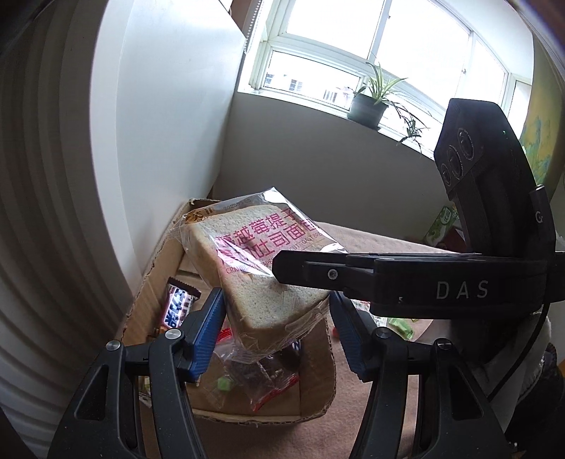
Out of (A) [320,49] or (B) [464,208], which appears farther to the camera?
(A) [320,49]

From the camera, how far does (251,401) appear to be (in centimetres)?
15.2

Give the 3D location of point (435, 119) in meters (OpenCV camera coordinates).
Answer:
(1.312, -0.961, 1.265)

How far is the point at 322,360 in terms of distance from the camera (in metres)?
0.16

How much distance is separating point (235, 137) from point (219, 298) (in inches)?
28.68

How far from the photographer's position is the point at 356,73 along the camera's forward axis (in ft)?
3.68

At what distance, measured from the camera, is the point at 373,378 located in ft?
0.19

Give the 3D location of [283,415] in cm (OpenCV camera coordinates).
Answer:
(0.4, 16.9, 15.0)

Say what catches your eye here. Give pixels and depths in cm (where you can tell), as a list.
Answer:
- windowsill [317,105]
- potted plant [367,106]: 65.3 cm

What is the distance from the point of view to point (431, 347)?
61 mm

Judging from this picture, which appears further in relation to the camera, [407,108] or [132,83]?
[407,108]

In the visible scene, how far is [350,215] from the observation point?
933 mm

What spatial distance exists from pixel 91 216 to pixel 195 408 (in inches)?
7.40

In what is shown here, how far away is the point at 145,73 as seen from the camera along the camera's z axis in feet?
0.46

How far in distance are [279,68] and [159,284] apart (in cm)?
150.4

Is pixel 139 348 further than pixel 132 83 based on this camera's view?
No

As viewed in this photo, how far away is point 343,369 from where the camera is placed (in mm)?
203

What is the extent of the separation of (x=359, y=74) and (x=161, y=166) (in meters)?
1.50
